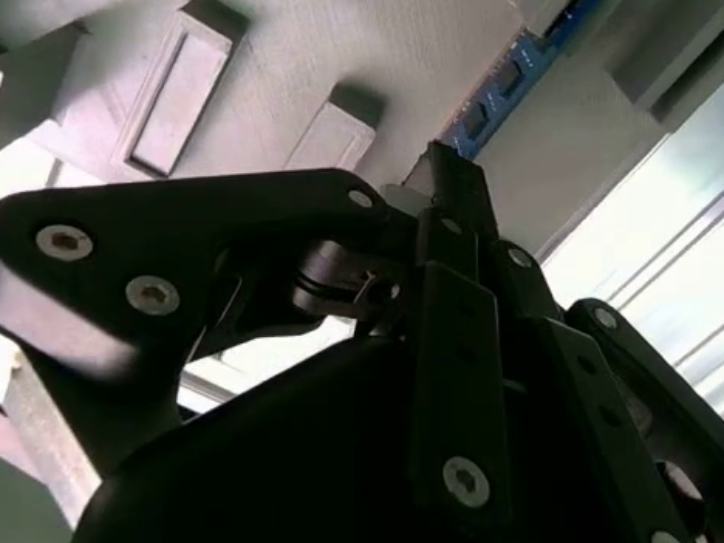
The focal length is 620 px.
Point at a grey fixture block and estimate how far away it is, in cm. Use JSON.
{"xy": [206, 31], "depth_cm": 16.8}
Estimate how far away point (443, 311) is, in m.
0.093
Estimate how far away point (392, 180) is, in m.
0.203
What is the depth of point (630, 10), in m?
0.170
